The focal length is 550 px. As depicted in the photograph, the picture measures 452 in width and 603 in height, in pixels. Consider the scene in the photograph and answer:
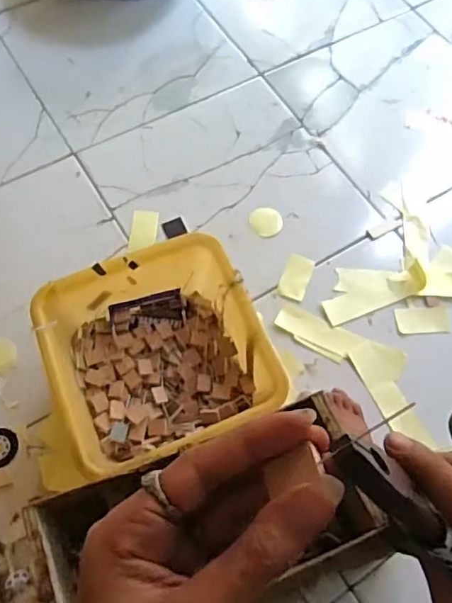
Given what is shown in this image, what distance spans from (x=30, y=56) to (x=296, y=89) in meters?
0.51

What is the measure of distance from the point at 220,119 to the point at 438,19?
52.6 centimetres

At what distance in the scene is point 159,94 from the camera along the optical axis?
39.89 inches

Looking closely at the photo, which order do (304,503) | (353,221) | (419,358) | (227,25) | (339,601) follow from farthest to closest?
(227,25)
(353,221)
(419,358)
(339,601)
(304,503)

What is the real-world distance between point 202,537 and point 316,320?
0.64m

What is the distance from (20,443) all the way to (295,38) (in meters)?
0.90

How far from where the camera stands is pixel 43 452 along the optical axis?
2.473 ft

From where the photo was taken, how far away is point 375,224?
93.6 cm

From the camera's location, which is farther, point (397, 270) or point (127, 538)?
point (397, 270)

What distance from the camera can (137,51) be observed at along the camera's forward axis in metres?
1.06

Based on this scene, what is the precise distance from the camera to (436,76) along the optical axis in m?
1.05

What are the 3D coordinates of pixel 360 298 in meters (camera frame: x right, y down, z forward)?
(0.215, -0.006, 0.878)

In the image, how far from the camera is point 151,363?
771 mm

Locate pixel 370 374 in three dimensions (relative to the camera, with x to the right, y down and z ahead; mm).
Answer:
(216, 108, 827)

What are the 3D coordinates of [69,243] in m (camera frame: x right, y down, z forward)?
(-0.250, -0.094, 0.888)

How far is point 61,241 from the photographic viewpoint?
2.914 ft

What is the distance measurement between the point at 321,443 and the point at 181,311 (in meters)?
0.59

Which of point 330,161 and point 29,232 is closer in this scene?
point 29,232

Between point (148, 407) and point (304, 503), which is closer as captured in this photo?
point (304, 503)

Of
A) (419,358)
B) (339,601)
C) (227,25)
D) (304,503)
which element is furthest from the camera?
(227,25)

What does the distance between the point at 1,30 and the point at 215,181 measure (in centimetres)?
52.5

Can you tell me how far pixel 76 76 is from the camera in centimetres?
101.8

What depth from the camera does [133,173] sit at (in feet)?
3.10
